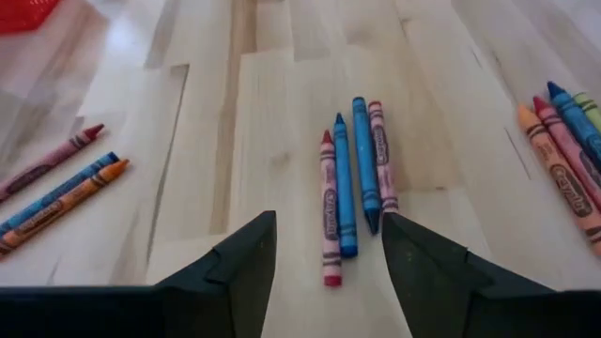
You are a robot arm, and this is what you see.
Loading items starting from the right side of the image, is the orange crayon near (570, 187) loaded before or after the red crayon near (76, 144)?
Before.
Suppose you stand behind the camera facing the same way. Which shoulder, right or left, is the red crayon near (76, 144) closer to?
Left.
If the camera pans right, will the orange crayon near (570, 187) drift toward the middle of the frame?
Yes.
